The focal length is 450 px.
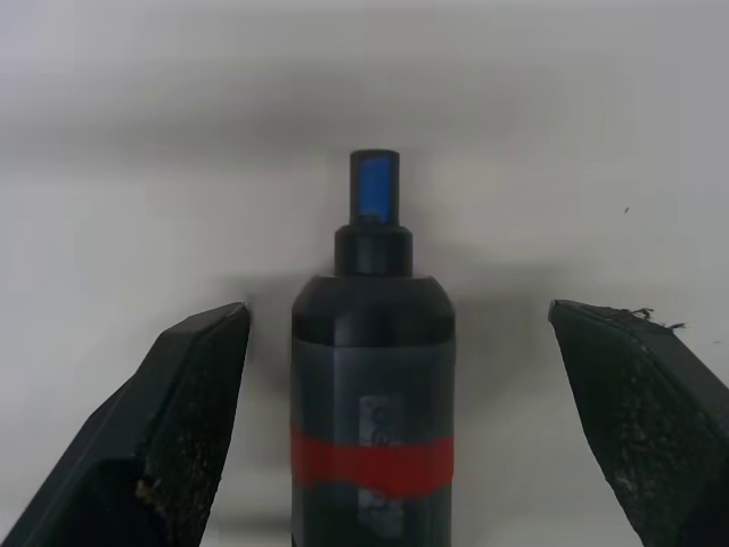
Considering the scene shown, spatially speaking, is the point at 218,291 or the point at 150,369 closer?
the point at 150,369

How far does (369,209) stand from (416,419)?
0.139 ft

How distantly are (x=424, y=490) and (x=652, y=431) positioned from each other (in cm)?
4.1

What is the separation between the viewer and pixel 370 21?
0.331ft

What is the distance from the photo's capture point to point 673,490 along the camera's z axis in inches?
2.52

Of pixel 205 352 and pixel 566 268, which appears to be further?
pixel 566 268

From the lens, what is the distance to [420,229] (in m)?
0.105

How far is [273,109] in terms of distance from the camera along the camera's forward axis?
0.330 ft

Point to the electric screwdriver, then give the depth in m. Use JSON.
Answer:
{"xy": [374, 398], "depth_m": 0.082}

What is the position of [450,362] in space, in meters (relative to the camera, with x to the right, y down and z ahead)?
(0.017, 0.018, 0.091)

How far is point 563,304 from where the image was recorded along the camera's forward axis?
9.4 centimetres

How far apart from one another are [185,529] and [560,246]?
0.316 feet

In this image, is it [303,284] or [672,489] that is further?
[303,284]

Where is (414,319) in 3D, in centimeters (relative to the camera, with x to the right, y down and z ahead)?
(0.9, 0.8, 8.5)

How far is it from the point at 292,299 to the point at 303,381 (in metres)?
0.024

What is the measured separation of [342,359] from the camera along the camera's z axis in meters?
0.083

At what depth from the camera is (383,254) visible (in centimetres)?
9.0

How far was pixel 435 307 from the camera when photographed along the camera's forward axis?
8.8cm
